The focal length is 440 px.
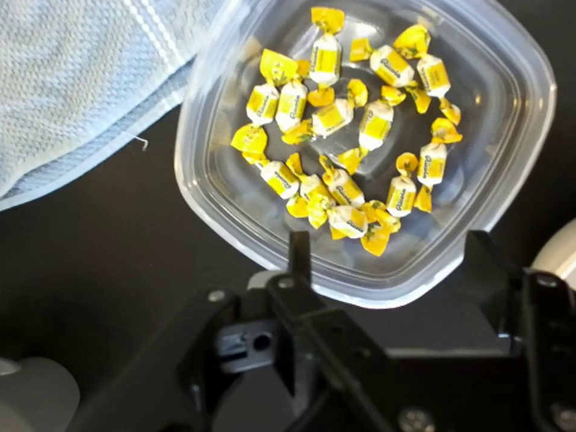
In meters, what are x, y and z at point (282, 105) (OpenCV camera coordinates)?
(-0.003, -0.066, 0.263)

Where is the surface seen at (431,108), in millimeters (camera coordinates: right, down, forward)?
(85, -64, 257)

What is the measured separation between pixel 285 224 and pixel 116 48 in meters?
0.15

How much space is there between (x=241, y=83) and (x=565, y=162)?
0.20m

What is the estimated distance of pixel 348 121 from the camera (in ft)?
0.87

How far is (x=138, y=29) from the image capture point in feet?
0.87

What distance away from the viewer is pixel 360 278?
25.3cm

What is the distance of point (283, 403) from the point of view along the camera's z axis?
350 millimetres

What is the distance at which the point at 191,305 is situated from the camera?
4.47 inches

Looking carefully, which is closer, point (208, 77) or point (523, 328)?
point (523, 328)

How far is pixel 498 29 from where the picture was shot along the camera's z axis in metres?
0.20

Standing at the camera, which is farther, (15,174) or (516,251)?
(15,174)

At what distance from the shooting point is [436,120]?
0.26 meters

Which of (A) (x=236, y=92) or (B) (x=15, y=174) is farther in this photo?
(B) (x=15, y=174)

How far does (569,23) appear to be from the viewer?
23.4cm

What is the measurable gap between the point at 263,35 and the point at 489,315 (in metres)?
0.19

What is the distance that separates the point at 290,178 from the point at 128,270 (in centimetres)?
14.9

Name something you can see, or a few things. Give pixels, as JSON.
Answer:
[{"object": "clear tub", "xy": [494, 135]}]
